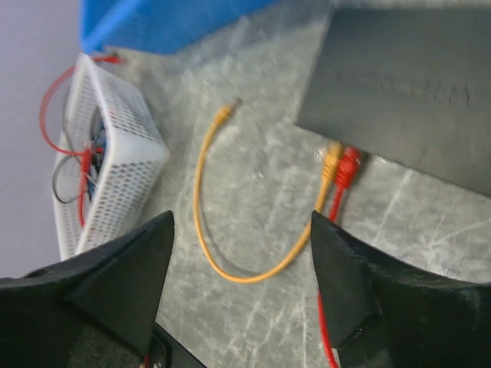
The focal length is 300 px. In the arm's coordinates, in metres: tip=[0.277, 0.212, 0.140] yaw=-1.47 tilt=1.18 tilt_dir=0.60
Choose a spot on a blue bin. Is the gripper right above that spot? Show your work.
Blue bin: pixel (150, 26)
Going straight down, the gripper lands at: (373, 214)
Offset right in the image: about -0.225 m
Offset up in the image: about 0.222 m
Image right, in the arm's axes = (cos(yaw), sin(yaw)) = (cos(-1.47), sin(-1.47)) = (0.101, -0.995)
Image up, in the arm's axes = (-sin(yaw), cos(yaw)) = (0.995, 0.101)
Move = offset right * image right + offset up * image up = -0.225 * (0.101, -0.995) + 0.222 * (0.995, 0.101) = (0.198, 0.246) m
New position = tip + move = (0.277, 0.212) + (0.198, 0.246) = (0.475, 0.458) m
Length of the move = sqrt(0.198^2 + 0.246^2) = 0.316 m
Lined up (within 0.02 m)? 0.316 >= 0.02, so no
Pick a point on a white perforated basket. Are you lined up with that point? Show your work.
White perforated basket: pixel (136, 152)
Going straight down, the gripper lands at: (373, 214)
Offset right in the image: about -0.307 m
Offset up in the image: about 0.080 m
Image right, in the arm's axes = (cos(yaw), sin(yaw)) = (cos(-1.47), sin(-1.47)) = (0.101, -0.995)
Image up, in the arm's axes = (-sin(yaw), cos(yaw)) = (0.995, 0.101)
Move = offset right * image right + offset up * image up = -0.307 * (0.101, -0.995) + 0.080 * (0.995, 0.101) = (0.049, 0.314) m
New position = tip + move = (0.277, 0.212) + (0.049, 0.314) = (0.326, 0.526) m
Length of the move = sqrt(0.049^2 + 0.314^2) = 0.318 m
Lined up (within 0.02 m)? 0.318 >= 0.02, so no
